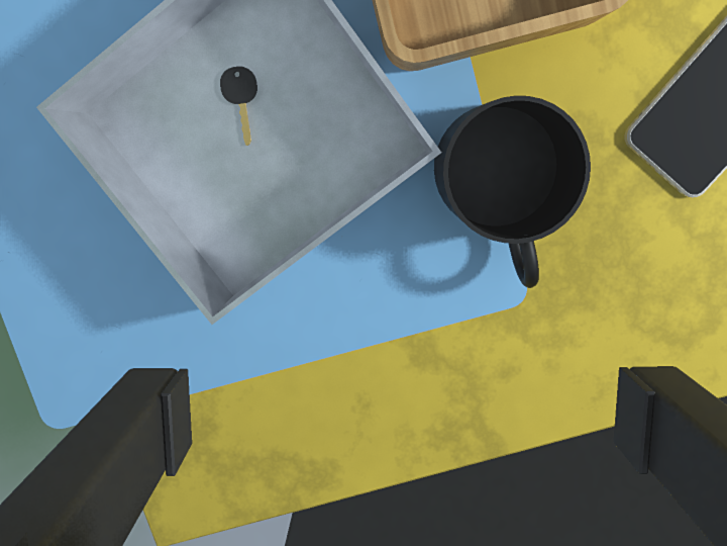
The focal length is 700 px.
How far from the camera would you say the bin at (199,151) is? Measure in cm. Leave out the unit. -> 50.7
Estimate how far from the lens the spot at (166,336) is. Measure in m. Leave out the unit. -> 0.536
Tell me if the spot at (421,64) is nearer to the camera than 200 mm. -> nope
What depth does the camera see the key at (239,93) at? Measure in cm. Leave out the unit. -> 49.5
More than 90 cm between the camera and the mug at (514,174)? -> nope
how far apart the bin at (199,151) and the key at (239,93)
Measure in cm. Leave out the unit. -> 5.1
